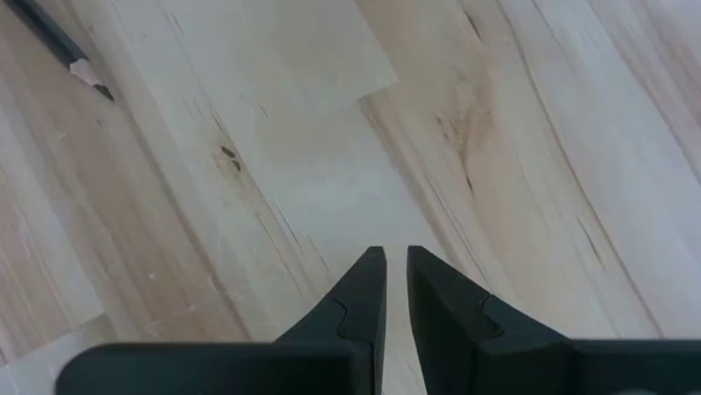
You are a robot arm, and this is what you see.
> Depth reading at the dark pencil at pixel (43, 24), in cm? Just the number.
13.5
> What's the difference between how far point (204, 218) is and how far point (354, 326) is from the camera, in cm? Just the number.
7.5
> What's the z-distance of point (531, 155) from the camera, in cm? Just the number.
16.6
> Are the camera and point (343, 9) separated by more than 20 cm? Reply YES or NO.
NO
